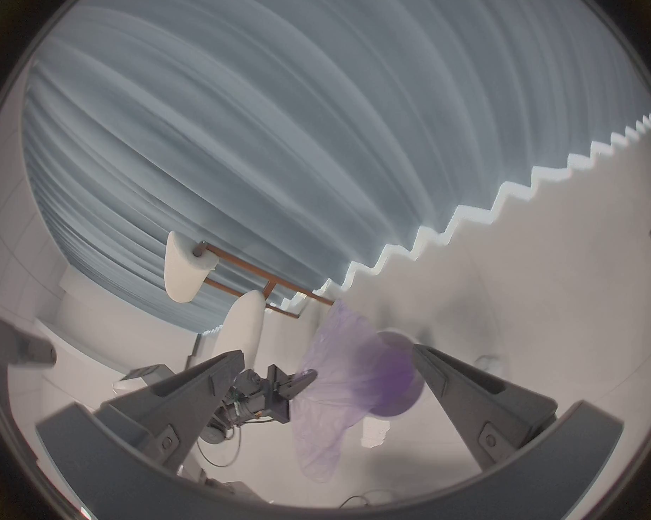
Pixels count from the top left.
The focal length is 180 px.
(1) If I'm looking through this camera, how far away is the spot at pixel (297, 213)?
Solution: 65.8 centimeters
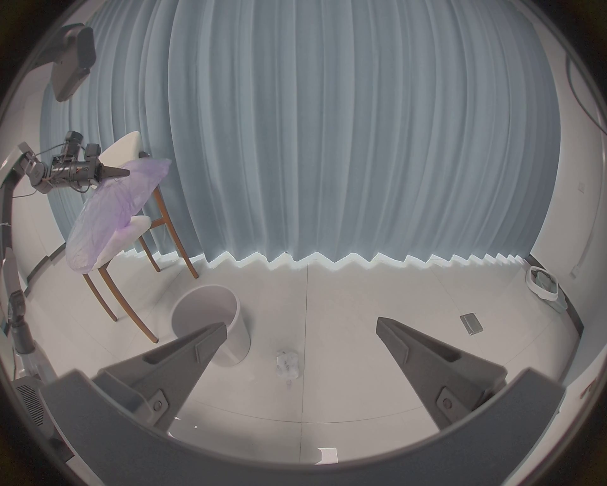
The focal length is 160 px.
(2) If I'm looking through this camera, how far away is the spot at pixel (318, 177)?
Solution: 71.2 centimeters
